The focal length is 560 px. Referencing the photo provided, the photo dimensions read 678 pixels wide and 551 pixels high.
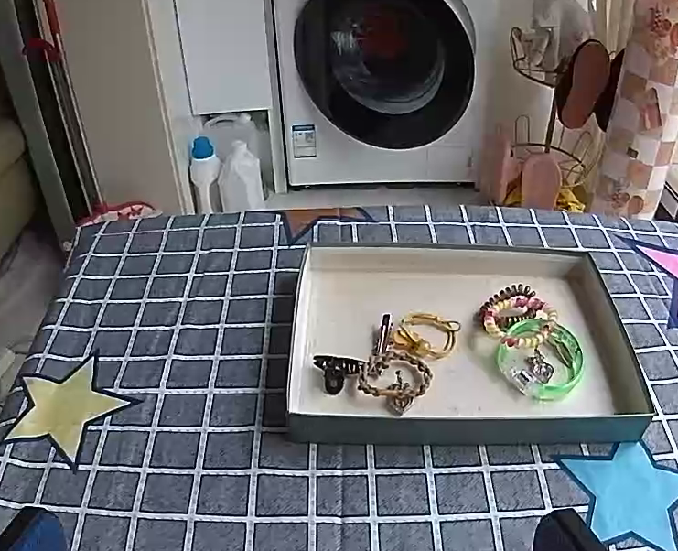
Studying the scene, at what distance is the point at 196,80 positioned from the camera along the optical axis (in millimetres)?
1530

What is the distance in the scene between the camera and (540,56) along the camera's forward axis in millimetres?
1365

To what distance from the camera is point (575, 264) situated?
21.81 inches

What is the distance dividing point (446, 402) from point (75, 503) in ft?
0.99

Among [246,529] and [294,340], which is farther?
[294,340]

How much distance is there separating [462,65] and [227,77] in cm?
66.1

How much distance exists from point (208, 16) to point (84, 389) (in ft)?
4.13

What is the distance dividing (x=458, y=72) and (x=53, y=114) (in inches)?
38.73

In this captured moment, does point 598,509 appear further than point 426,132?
No

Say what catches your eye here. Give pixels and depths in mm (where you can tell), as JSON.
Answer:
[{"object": "beaded bracelet", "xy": [513, 305]}, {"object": "small black clip", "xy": [332, 369], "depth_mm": 451}, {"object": "green bangle", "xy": [541, 362]}, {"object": "shallow grey-green tray", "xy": [477, 431], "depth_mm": 397}, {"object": "charm", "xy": [396, 378], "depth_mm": 458}]

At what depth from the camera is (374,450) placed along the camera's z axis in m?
0.41

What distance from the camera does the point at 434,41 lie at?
1.33 metres

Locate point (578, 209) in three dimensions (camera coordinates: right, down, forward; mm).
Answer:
(741, -220, 1636)

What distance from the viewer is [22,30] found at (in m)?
1.08

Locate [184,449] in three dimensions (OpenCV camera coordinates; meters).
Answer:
(-0.119, 0.133, 0.410)

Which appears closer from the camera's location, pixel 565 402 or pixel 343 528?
pixel 343 528

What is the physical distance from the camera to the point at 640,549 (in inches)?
13.03

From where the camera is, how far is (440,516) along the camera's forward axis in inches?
14.29
